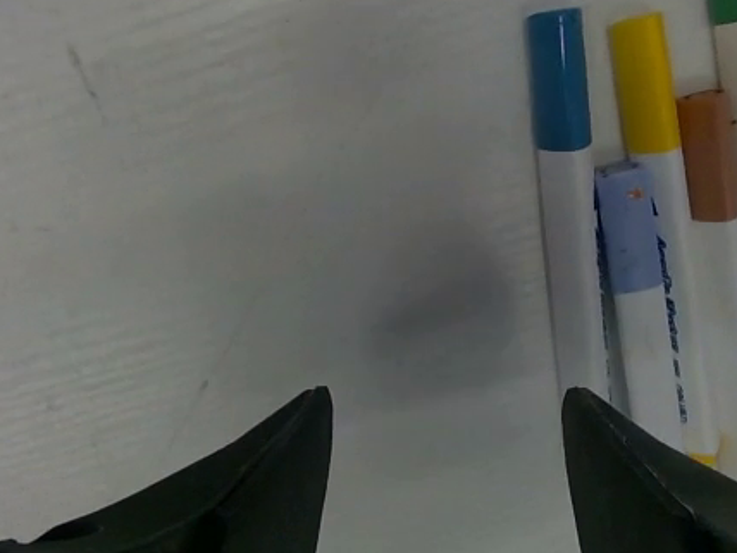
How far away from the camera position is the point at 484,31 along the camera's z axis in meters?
0.153

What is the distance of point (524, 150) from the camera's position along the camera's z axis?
161 millimetres

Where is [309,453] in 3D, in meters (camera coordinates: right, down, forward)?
(-0.010, 0.031, 0.121)

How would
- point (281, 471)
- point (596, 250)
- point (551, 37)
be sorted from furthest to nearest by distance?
point (596, 250), point (551, 37), point (281, 471)

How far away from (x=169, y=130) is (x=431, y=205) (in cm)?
6.2

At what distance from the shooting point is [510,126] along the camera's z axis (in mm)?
159

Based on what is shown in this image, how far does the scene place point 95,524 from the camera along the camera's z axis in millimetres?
79

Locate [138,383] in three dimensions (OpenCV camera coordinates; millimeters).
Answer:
(-57, 27, 176)

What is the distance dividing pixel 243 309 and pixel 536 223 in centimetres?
7.6

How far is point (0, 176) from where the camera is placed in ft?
0.523

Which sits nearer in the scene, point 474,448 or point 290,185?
point 290,185

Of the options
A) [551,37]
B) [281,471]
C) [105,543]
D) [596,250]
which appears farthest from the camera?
[596,250]

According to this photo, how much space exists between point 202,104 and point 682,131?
0.112m

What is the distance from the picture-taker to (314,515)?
0.407ft

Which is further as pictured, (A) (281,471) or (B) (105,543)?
(A) (281,471)

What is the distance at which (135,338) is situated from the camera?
17.3cm

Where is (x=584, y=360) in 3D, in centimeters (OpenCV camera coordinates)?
(5.9, 2.3, 17.8)

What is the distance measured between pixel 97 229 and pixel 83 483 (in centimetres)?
6.9

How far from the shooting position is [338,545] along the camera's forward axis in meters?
0.195

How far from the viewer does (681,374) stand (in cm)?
17.7

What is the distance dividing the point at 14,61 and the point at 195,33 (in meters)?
0.038

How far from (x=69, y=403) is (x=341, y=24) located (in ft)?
0.373

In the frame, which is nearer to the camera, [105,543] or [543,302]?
[105,543]
